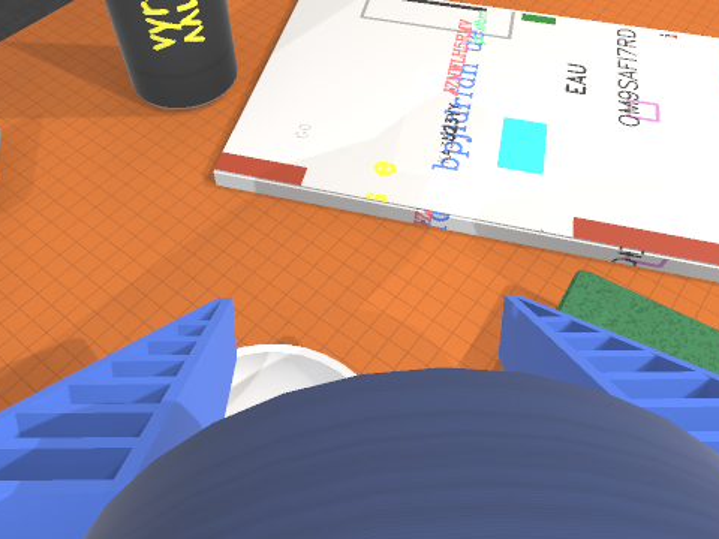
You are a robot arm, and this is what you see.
<question>Camera-to-book near column 507, row 132 range, in millimetres?</question>
<answer>279 millimeters</answer>
<question>Camera-to-point column 641, row 276 range, in millimetres?</question>
<answer>247 millimeters</answer>
<question>Camera-to-point column 23, row 81 range, in millimetres?</question>
<answer>304 millimeters</answer>
<question>Camera-to-point column 414, row 89 range, in millimetres?</question>
<answer>294 millimeters</answer>
<question>Camera-to-point column 334, row 292 range, in millimetres?</question>
<answer>238 millimeters</answer>
